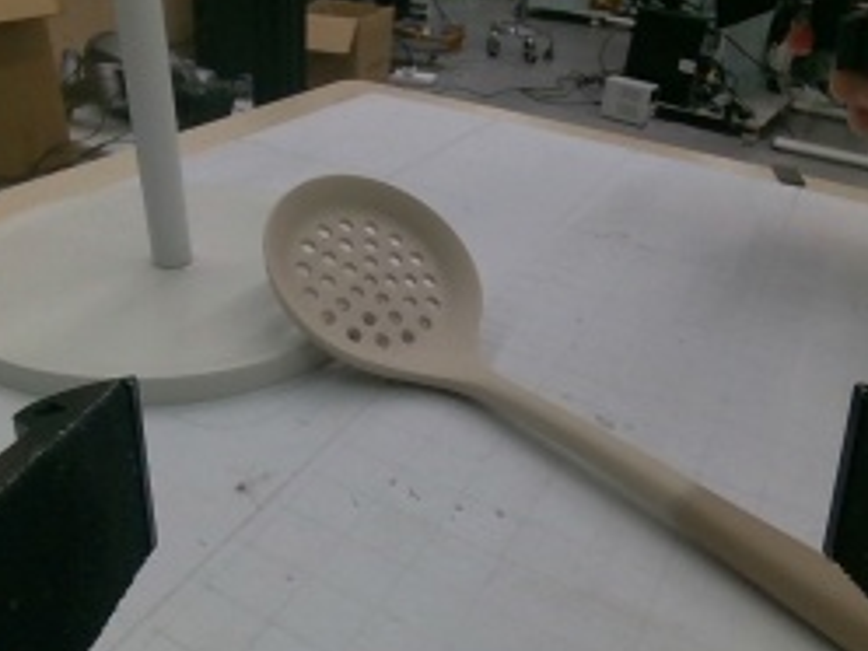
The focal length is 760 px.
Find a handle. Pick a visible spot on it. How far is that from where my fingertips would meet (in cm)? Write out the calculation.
Where the fingertips would meet: at (478, 425), depth ≈ 11.4 cm
Handle: at (806, 582), depth ≈ 23.0 cm
Ahead = object depth − fingertip depth = 23.0 − 11.4 = 11.6 cm
Right of the fingertips ≈ 11.0 cm
Down from the fingertips ≈ 5.6 cm
Total distance = √(ahead² + right² + down²) = √(11.6² + 11.0² + 5.6²) = 16.9 cm
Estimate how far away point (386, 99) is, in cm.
72.7
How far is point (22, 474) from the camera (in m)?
0.067
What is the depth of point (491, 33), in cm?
377.4
